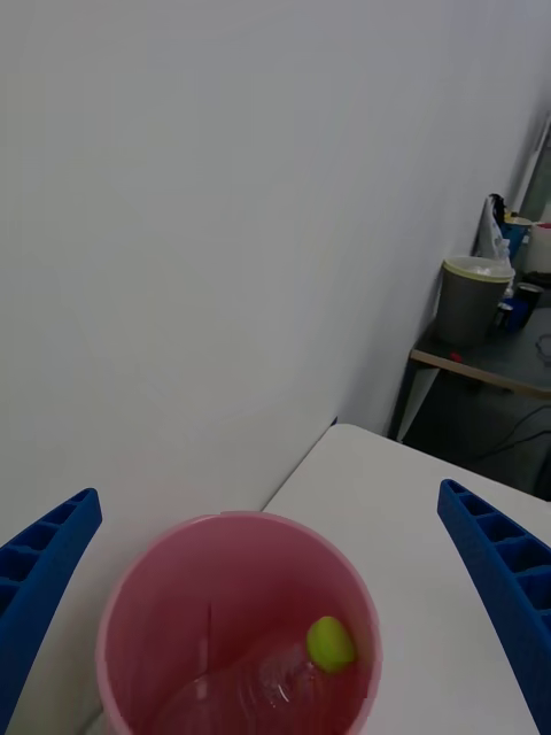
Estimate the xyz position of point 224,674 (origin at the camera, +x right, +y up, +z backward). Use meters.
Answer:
(-0.044, -0.271, -0.398)

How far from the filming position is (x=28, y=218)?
0.699 feet

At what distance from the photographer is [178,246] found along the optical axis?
1.017ft

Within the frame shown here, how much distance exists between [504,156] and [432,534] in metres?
1.783

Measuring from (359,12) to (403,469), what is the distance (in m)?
0.595

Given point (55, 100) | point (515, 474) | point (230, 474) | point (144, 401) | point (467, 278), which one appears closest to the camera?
point (55, 100)

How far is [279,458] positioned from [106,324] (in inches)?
15.73

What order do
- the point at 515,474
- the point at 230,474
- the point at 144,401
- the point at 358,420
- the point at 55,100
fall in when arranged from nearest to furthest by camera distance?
the point at 55,100 < the point at 144,401 < the point at 230,474 < the point at 358,420 < the point at 515,474

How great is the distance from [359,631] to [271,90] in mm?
392

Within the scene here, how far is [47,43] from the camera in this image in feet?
0.640

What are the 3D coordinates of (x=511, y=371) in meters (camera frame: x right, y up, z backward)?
(0.687, -0.005, -1.298)

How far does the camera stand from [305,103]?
0.393 meters

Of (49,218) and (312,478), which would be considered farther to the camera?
(312,478)

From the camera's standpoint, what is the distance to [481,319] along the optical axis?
136.9 centimetres

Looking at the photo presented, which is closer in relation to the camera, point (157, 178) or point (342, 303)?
point (157, 178)

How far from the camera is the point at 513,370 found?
1.306 meters

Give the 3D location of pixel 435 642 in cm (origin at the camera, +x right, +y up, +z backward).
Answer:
(17.6, -29.6, -48.5)

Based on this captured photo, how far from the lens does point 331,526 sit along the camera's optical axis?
0.611 m

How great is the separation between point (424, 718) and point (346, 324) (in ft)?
1.588

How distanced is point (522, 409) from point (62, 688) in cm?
246.4

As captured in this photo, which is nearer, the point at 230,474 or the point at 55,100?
the point at 55,100

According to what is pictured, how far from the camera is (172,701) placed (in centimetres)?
37.4

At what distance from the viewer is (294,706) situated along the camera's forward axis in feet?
1.182
